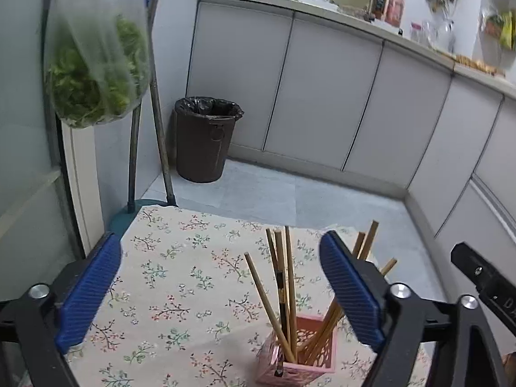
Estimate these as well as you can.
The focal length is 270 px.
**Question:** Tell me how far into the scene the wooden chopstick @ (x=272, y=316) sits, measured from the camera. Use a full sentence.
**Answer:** From the lens, the wooden chopstick @ (x=272, y=316) is about 24.8 cm away.

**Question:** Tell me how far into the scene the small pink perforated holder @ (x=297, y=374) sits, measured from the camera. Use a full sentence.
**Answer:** From the lens, the small pink perforated holder @ (x=297, y=374) is about 24.9 cm away.

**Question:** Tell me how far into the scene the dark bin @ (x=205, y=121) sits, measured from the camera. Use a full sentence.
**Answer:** From the lens, the dark bin @ (x=205, y=121) is about 99.8 cm away.

